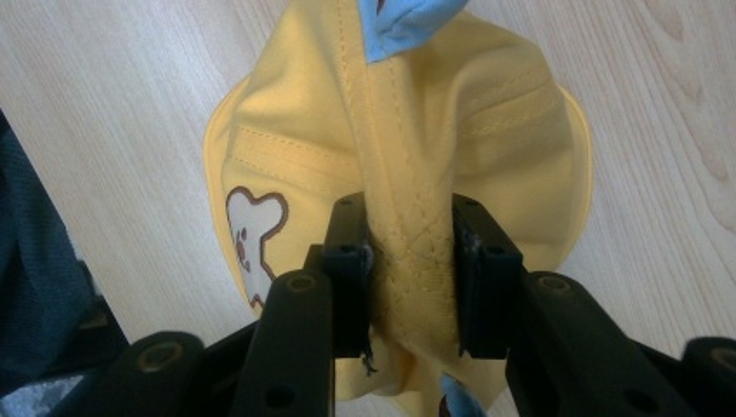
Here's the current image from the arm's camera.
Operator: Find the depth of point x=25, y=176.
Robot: roughly 0.247 metres
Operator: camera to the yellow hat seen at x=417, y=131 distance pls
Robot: roughly 0.084 metres
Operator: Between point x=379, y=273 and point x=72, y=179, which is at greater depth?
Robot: point x=72, y=179
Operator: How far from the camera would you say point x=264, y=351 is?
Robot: roughly 0.055 metres
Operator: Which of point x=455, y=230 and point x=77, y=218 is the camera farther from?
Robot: point x=77, y=218
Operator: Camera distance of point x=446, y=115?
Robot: roughly 0.092 metres
